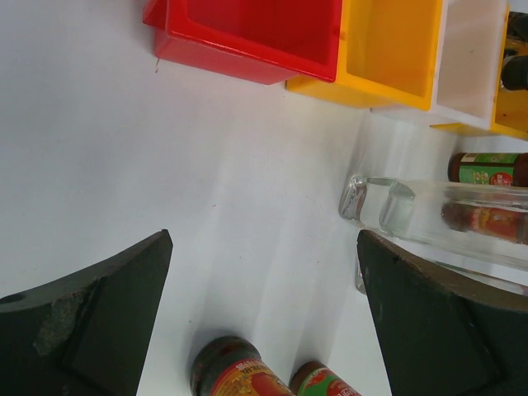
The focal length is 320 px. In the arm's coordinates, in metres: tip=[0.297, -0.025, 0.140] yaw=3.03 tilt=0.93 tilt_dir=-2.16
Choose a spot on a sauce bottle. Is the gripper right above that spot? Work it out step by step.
Sauce bottle: at (314, 379)
Going straight down, the gripper lands at: (179, 210)
Offset right in the picture ≈ 0.132 m
Offset up in the picture ≈ -0.187 m
Picture right, in the arm's axes = (cos(yaw), sin(yaw)) = (cos(3.03), sin(3.03)) = (-0.994, 0.111)
Picture up, in the arm's axes = (-sin(yaw), cos(yaw)) = (-0.111, -0.994)
Move = offset right × picture right + offset up × picture up = 0.132 × (-0.994, 0.111) + (-0.187) × (-0.111, -0.994) = (-0.110, 0.201) m
New position = tip + move = (0.297, -0.025) + (-0.110, 0.201) = (0.187, 0.176) m
Length of the move = √((-0.110)² + 0.201²) = 0.229 m
Lined up (within 0.02 m)? 0.229 ≥ 0.02, so no
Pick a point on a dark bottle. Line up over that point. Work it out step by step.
Dark bottle: at (228, 367)
Going straight down, the gripper lands at: (179, 210)
Offset right in the picture ≈ 0.023 m
Offset up in the picture ≈ -0.123 m
Picture right, in the arm's axes = (cos(yaw), sin(yaw)) = (cos(3.03), sin(3.03)) = (-0.994, 0.111)
Picture up, in the arm's axes = (-sin(yaw), cos(yaw)) = (-0.111, -0.994)
Move = offset right × picture right + offset up × picture up = 0.023 × (-0.994, 0.111) + (-0.123) × (-0.111, -0.994) = (-0.009, 0.125) m
New position = tip + move = (0.297, -0.025) + (-0.009, 0.125) = (0.288, 0.100) m
Length of the move = √((-0.009)² + 0.125²) = 0.125 m
Lined up to begin with (within 0.02 m)? 0.125 ≥ 0.02, so no
